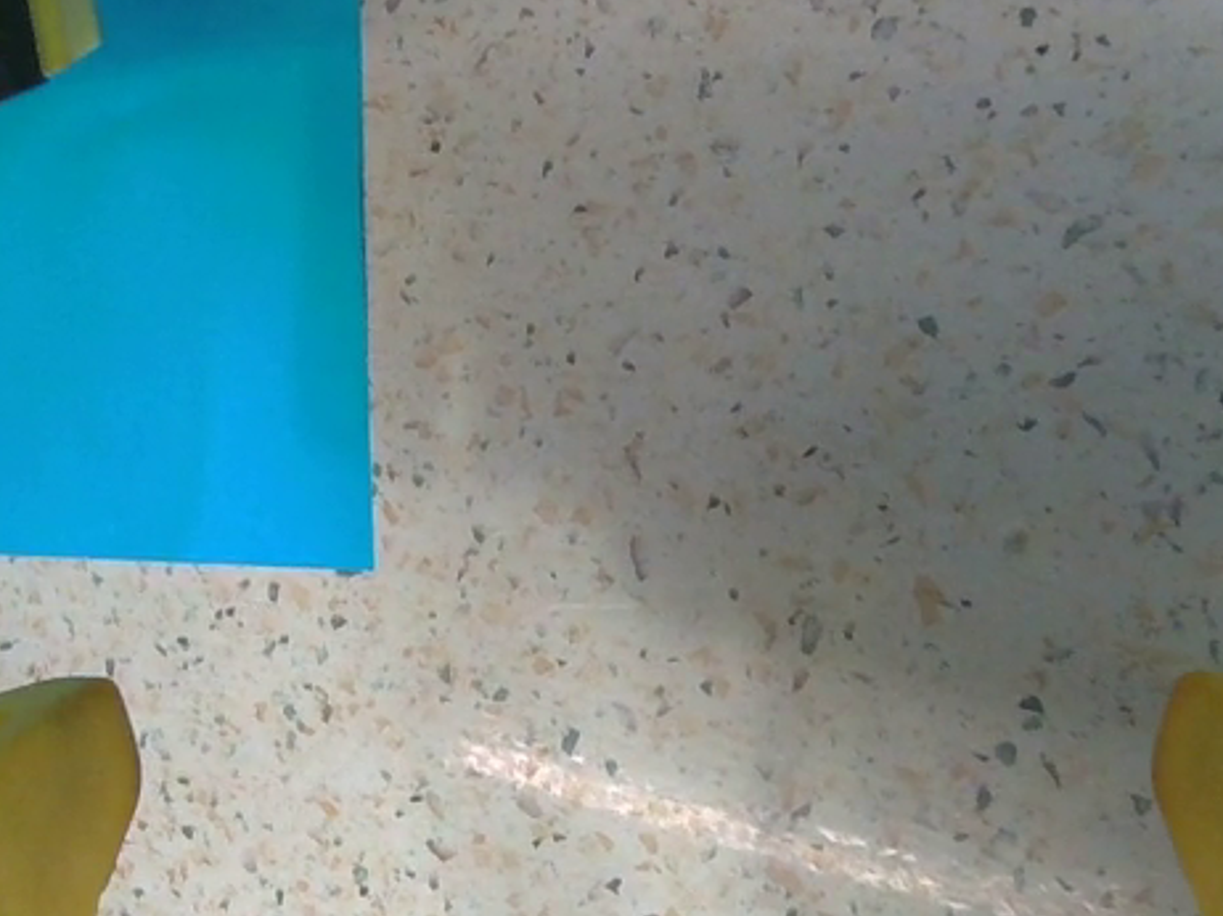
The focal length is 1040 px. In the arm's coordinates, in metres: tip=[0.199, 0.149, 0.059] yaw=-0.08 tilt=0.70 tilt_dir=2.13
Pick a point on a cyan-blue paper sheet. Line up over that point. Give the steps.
Cyan-blue paper sheet: pixel (72, 319)
Spot straight below the gripper: (811, 632)
Error right in the picture ≈ -0.153 m
Error up in the picture ≈ 0.052 m
Picture right, in the arm's axes = (cos(yaw), sin(yaw)) = (cos(-0.08), sin(-0.08)) = (0.997, -0.080)
Picture up, in the arm's axes = (-sin(yaw), cos(yaw)) = (0.080, 0.997)
Move = error right × picture right + error up × picture up = -0.153 × (0.997, -0.080) + 0.052 × (0.080, 0.997) = (-0.148, 0.064) m
Target = tip + move = (0.199, 0.149) + (-0.148, 0.064) = (0.051, 0.213) m
Length of the move = √((-0.148)² + 0.064²) = 0.161 m
Lined up to begin with (within 0.02 m)? 0.161 ≥ 0.02, so no
